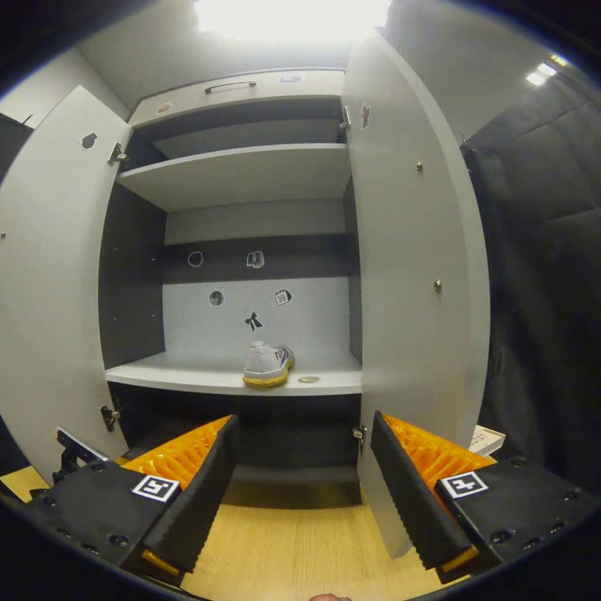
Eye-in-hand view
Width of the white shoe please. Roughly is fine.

Approx. 0.06 m

